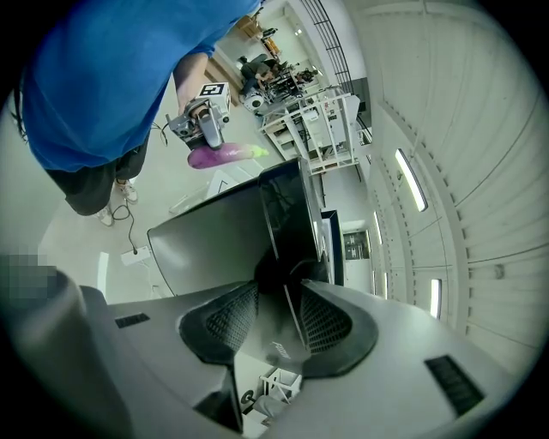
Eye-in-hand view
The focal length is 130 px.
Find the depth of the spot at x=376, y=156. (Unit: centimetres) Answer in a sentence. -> From the viewpoint of this photo, the spot at x=376, y=156 is 343.2 cm away.
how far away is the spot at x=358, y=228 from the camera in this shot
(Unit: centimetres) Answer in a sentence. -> In this image, the depth of the spot at x=358, y=228 is roughly 559.3 cm.
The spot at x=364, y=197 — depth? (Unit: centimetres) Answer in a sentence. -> The distance between the lens and the spot at x=364, y=197 is 545.4 cm.
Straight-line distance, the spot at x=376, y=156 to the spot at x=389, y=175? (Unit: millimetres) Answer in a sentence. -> The segment joining the spot at x=376, y=156 and the spot at x=389, y=175 has a length of 815 mm.
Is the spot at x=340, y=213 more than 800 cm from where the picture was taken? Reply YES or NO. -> NO
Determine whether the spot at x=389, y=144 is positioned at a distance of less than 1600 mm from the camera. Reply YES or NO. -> NO
